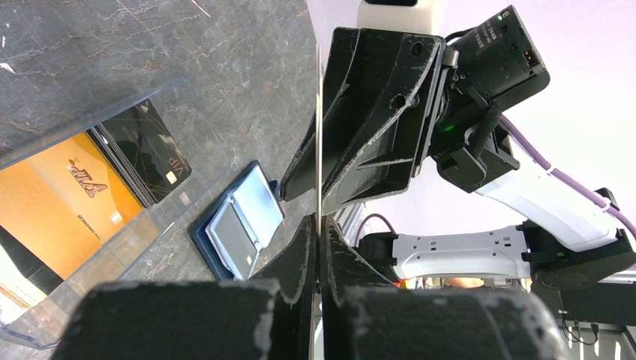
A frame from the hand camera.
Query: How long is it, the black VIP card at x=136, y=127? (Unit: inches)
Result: 3.2 in.
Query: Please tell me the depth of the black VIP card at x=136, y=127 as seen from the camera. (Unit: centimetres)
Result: 28.4 cm.
